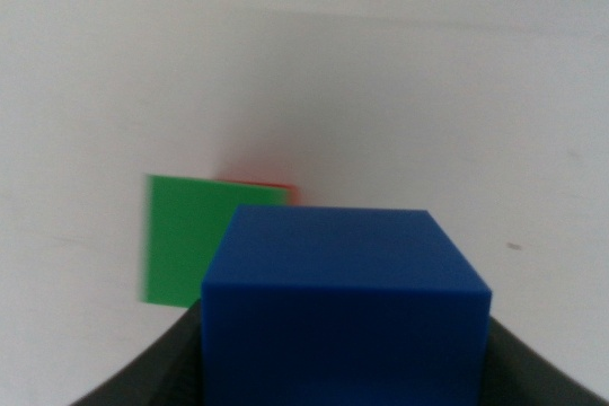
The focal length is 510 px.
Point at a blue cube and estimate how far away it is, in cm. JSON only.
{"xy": [345, 293], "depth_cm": 9.0}
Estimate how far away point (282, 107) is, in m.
0.266
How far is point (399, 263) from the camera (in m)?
0.103
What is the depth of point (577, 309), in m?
0.267
